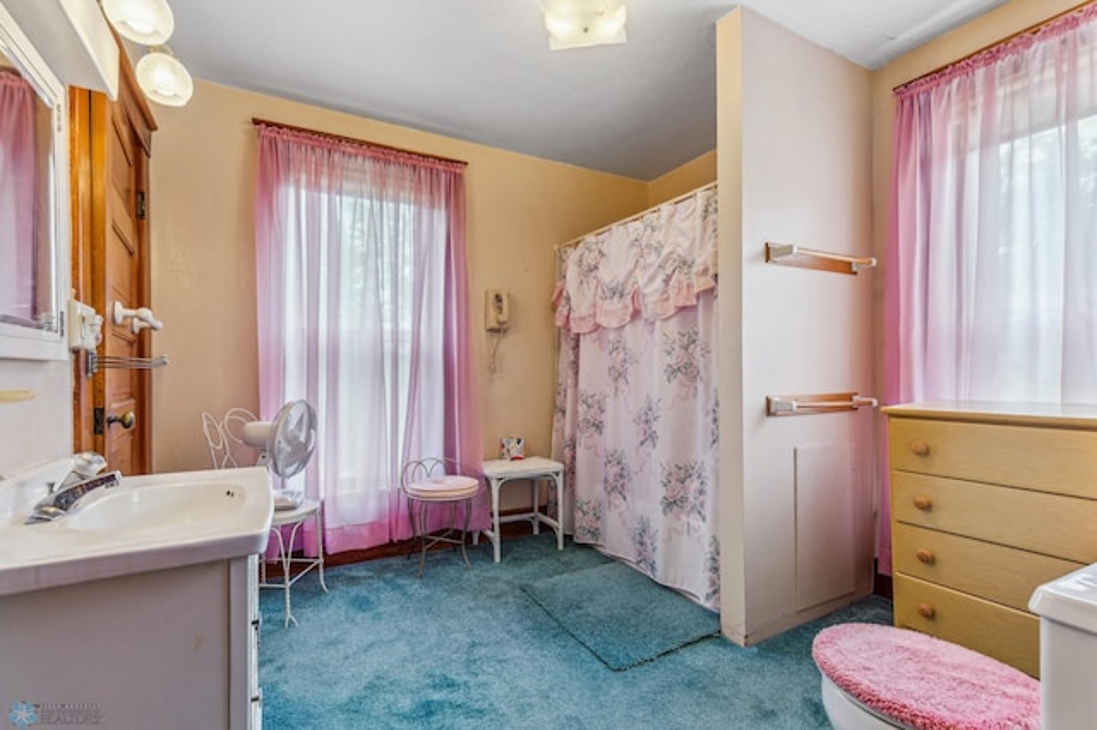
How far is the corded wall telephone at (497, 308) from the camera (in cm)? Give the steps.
Edge pixels: (497, 289), (497, 332)
True span across the line of sight ≈ 28.7 cm
Apparent span = 332 − 289 = 43 px
Focal length ≈ 480 px
Distance = focal length × true span / apparent span = 480 × 28.7 / 43 = 320.4 cm
